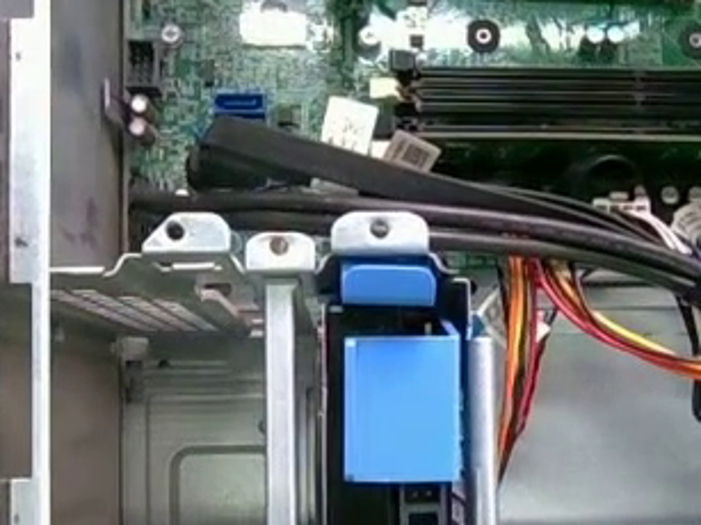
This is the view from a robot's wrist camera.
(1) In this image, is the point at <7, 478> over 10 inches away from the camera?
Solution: no
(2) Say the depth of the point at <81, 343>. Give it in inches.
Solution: 10.1 inches
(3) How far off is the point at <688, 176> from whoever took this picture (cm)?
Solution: 30.1 centimeters
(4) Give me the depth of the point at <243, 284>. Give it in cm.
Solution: 18.8 centimeters
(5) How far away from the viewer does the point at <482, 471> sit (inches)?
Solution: 6.5 inches
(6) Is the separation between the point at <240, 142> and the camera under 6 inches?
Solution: no
